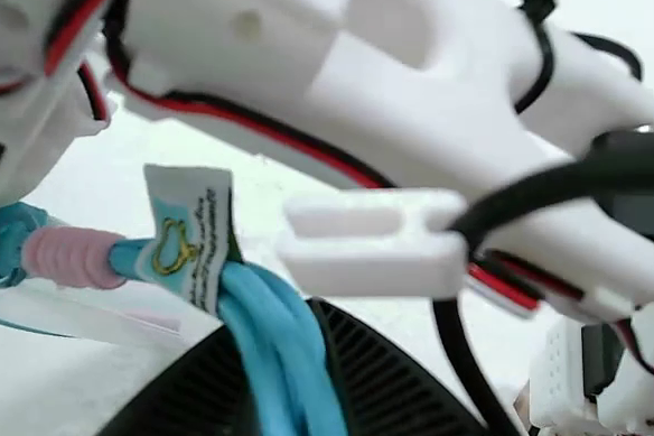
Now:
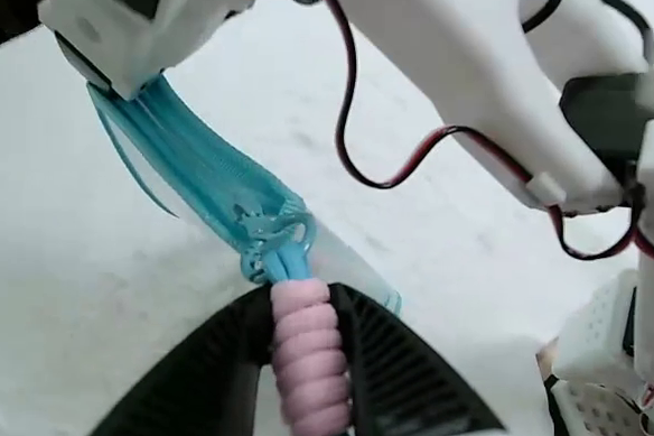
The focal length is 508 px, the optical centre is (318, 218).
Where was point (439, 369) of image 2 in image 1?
on the gripper
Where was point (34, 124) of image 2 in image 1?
out of view
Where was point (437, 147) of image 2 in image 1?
hidden
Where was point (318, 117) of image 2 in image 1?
[241, 184]
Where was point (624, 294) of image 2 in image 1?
[576, 334]
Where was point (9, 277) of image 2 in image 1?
out of view
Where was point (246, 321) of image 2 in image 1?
on the gripper
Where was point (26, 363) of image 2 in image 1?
out of view
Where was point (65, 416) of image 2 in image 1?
out of view
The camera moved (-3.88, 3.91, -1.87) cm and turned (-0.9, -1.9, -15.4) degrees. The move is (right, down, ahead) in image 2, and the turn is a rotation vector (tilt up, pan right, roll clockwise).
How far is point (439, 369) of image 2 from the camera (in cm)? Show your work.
In image 1: it moves with the camera, so can't triangulate
Depth ≈ 9.7 cm
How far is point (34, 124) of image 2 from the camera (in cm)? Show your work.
In image 1: out of view, so can't triangulate
Depth ≈ 42.1 cm
